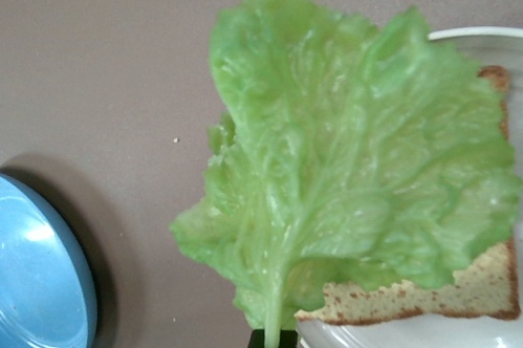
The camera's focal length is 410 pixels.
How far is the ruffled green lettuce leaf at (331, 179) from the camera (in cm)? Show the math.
Physical size ≈ 10.9 cm
Endpoints: (213, 155), (515, 218)
Apparent size = sqrt((515 - 213)^2 + (218 - 155)^2) = 309 px
Distance from the camera = focal length * physical size / apparent size = 410 * 10.9 / 309 = 14.5 cm
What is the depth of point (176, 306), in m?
0.310
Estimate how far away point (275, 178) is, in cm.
14.1
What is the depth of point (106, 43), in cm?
27.6
